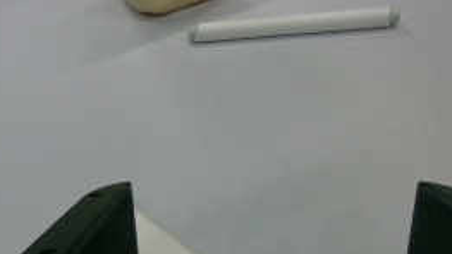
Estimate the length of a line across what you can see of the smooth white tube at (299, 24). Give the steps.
Physical size ~ 14.9 cm
Edge pixels: (189, 33), (400, 16)
Size in pixels = sqrt((400 - 189)**2 + (33 - 16)**2) = 212 px
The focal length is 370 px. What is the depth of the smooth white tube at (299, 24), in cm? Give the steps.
Distance from the camera = focal length * physical size / size in pixels = 370 * 14.9 / 212 = 26.0 cm
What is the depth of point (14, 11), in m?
0.331
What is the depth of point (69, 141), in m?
0.217
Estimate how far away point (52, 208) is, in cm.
18.7
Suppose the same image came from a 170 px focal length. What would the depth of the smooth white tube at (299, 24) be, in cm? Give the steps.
Distance from the camera = focal length * physical size / size in pixels = 170 * 14.9 / 212 = 11.9 cm
